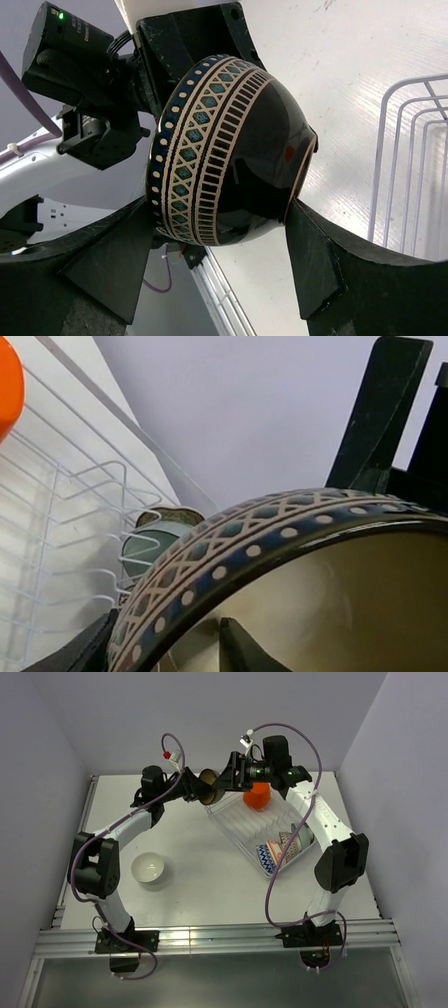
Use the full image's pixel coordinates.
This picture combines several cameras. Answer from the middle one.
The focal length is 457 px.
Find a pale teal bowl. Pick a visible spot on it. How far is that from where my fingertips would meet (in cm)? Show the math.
Where the fingertips would meet: at (169, 626), depth: about 14.9 cm
Pale teal bowl: at (155, 528), depth: about 48.7 cm
Forward = object depth - fingertip depth = 48.7 - 14.9 = 33.8 cm
Right of the fingertips: about -2.9 cm
Down from the fingertips: about -6.4 cm
Distance = sqrt(forward^2 + right^2 + down^2) = sqrt(33.8^2 + (-2.9)^2 + (-6.4)^2) = 34.5 cm
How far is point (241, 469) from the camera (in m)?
0.73
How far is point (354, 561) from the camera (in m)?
0.14
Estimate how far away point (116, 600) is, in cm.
53.5
